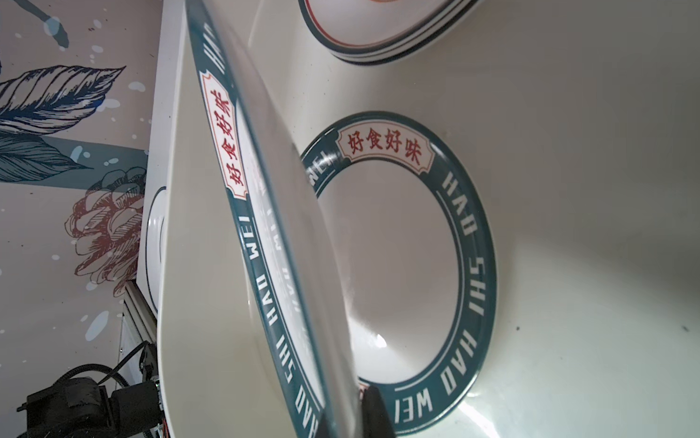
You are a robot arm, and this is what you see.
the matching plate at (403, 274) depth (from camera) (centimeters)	18
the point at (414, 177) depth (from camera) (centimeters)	18
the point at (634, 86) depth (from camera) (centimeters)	12
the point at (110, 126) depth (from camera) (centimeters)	61
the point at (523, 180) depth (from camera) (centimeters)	15
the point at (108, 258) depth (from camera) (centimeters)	67
